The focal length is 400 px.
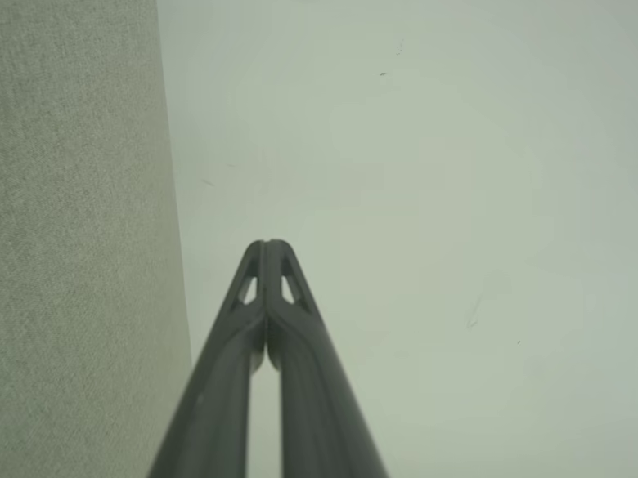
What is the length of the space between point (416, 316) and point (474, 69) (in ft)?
1.363

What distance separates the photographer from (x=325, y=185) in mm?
602

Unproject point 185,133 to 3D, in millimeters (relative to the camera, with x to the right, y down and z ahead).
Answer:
(-192, -152, 546)

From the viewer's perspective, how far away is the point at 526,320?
736mm

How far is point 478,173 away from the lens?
601 mm

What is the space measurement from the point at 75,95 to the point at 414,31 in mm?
436

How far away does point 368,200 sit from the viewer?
2.031 feet

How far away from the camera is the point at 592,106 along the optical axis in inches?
21.69

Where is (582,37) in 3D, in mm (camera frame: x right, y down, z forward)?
(317, -243, 504)

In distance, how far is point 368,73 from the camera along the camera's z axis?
0.514m

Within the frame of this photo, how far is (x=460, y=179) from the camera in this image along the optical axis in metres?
0.606

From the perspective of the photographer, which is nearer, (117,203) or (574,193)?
(117,203)

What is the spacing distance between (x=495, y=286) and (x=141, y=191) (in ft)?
2.027

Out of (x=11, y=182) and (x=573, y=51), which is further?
(x=573, y=51)

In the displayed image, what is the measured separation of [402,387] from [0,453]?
735 mm

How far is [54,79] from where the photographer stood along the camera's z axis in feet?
0.499

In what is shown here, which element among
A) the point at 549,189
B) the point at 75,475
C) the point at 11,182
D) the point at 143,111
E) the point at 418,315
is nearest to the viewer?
the point at 11,182

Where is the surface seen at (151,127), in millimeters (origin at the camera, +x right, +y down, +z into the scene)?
(-122, -81, 272)

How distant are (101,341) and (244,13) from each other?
16.45 inches

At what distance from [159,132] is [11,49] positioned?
6.43 inches

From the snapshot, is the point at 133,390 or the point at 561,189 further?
the point at 561,189

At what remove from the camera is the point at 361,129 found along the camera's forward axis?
55.6 centimetres

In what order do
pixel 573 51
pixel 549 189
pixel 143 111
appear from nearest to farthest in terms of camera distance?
pixel 143 111 < pixel 573 51 < pixel 549 189
